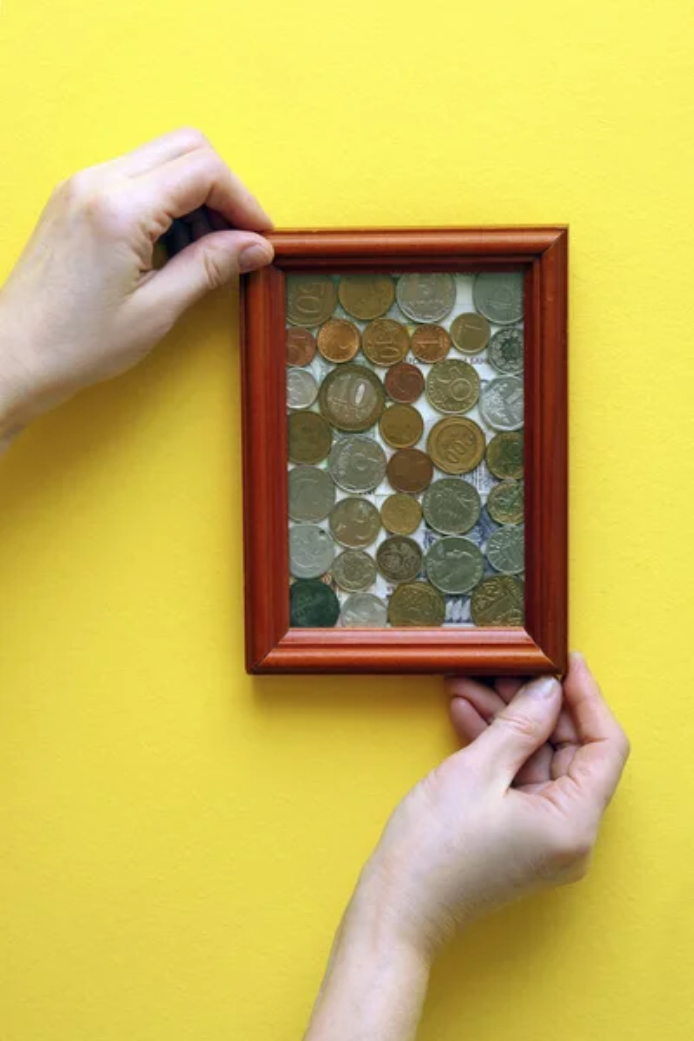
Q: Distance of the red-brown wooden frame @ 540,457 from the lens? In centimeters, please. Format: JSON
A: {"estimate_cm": 61.2}
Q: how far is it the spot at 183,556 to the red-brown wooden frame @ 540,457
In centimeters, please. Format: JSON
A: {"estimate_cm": 15.3}
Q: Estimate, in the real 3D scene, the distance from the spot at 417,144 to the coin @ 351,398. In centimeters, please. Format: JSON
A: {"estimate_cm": 10.7}
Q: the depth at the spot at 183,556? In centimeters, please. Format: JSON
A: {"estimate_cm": 64.3}
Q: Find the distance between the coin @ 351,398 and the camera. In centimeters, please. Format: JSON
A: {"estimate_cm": 62.0}
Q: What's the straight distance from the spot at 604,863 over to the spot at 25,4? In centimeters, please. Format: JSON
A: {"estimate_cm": 42.8}
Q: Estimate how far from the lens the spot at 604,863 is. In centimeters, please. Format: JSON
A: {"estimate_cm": 64.1}
